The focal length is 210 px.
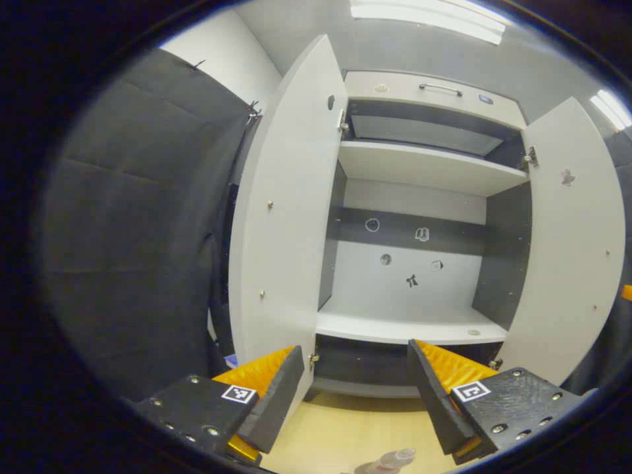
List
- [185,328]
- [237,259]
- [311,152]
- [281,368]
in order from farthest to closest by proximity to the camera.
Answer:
[185,328] > [311,152] > [237,259] > [281,368]

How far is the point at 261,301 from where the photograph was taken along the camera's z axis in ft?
0.673

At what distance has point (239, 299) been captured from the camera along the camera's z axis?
0.565 feet

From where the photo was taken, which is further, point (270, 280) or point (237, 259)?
point (270, 280)

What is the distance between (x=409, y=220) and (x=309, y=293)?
446 mm

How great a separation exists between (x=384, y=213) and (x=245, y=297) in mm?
567

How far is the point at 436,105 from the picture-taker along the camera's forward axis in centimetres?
36.2

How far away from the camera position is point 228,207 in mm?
998

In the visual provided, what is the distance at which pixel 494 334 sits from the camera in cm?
31.0

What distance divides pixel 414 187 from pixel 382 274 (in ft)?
1.128

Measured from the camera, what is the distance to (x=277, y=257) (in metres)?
0.235

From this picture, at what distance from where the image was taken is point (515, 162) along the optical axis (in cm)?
34.2

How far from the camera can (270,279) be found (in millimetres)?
221

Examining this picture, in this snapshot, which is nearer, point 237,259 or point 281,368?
point 281,368

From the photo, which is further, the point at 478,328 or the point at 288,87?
the point at 478,328

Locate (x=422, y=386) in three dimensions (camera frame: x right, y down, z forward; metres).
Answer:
(0.056, 0.098, 0.079)

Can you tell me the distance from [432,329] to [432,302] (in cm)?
22.2

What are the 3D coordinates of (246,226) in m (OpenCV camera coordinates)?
(-0.060, -0.011, 0.175)

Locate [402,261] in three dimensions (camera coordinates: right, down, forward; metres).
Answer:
(0.274, 0.090, 0.624)

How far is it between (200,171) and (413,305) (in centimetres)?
111.8

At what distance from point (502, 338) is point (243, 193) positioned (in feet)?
1.958

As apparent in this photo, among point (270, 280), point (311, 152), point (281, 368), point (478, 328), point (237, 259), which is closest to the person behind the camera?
point (281, 368)

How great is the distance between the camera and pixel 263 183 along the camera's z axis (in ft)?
0.615
